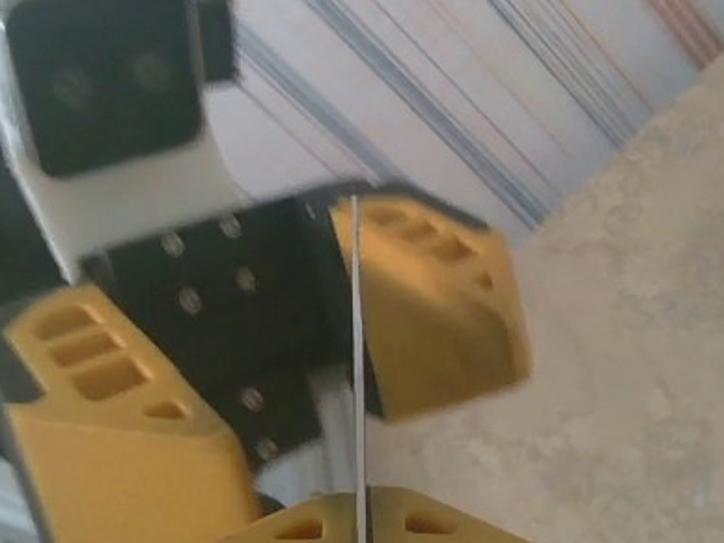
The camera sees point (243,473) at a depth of 4.3in.
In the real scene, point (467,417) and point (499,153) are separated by 10.7in, point to point.
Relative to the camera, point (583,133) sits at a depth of 28.2in.
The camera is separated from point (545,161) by 28.5in.
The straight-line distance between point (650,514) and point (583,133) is 16.4in.
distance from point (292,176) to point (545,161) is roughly 9.9in
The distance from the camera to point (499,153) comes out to 28.2in.
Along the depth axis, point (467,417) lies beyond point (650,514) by 7.0in.
